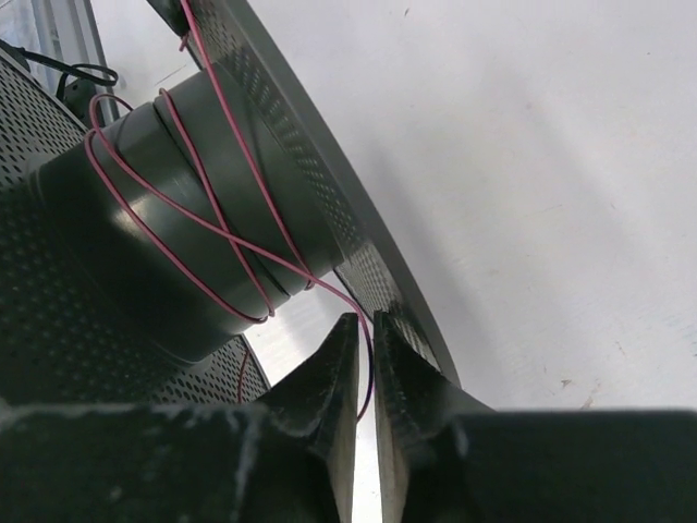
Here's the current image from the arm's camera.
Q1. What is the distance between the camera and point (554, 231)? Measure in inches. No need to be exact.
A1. 11in.

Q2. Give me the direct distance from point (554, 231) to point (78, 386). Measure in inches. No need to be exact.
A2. 11in.

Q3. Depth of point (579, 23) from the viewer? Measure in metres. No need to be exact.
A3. 0.32m.

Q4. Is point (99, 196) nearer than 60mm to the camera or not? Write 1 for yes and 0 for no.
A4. 0

